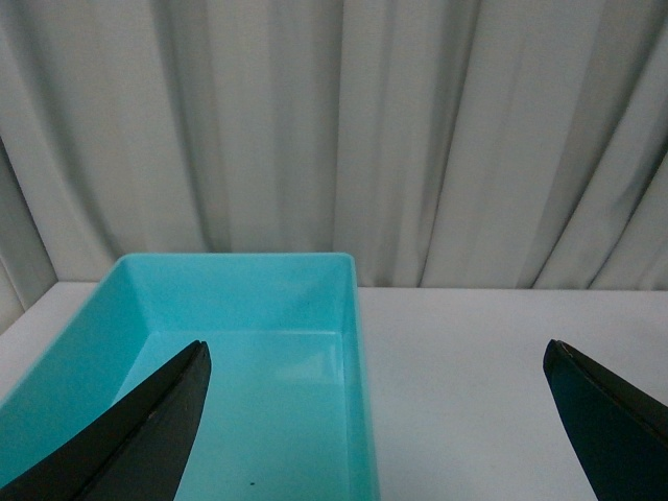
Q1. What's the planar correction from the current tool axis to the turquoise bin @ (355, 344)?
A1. Right by 0.9 cm / down by 15.6 cm.

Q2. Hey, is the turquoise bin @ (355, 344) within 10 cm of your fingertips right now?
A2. No.

